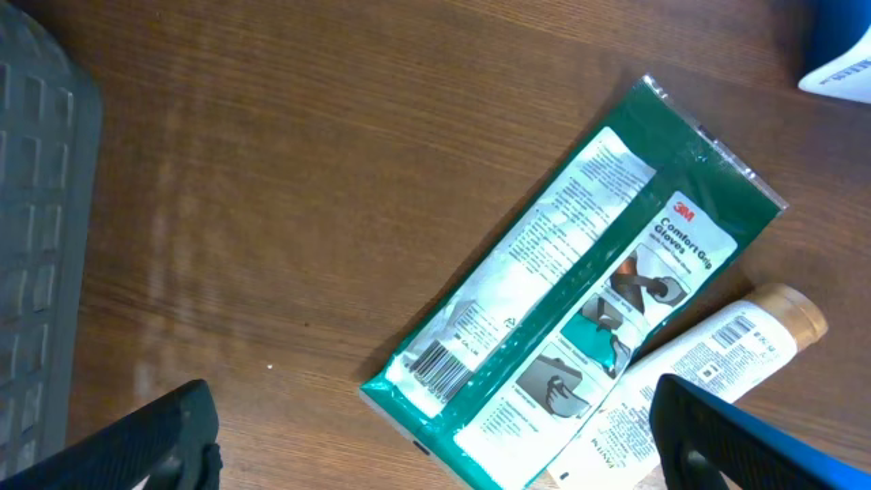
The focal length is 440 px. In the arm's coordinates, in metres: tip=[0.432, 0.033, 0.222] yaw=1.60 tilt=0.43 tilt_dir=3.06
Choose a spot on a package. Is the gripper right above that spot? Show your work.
Package: at (648, 210)
Going straight down, the gripper lands at: (419, 280)
Gap right in the image: about 0.165 m
Gap up in the image: about 0.054 m
Image right, in the arm's axes = (cos(yaw), sin(yaw)) = (cos(1.60), sin(1.60)) = (-0.029, 1.000)
Image up, in the arm's axes = (-sin(yaw), cos(yaw)) = (-1.000, -0.029)
Move = gap right * image right + gap up * image up = 0.165 * (-0.029, 1.000) + 0.054 * (-1.000, -0.029) = (-0.059, 0.163) m
Goal = tip + move = (0.432, 0.033) + (-0.059, 0.163) = (0.373, 0.196) m
Length of the move = sqrt((-0.059)^2 + 0.163^2) = 0.173 m
Lined up (within 0.02 m)? 0.173 >= 0.02, so no
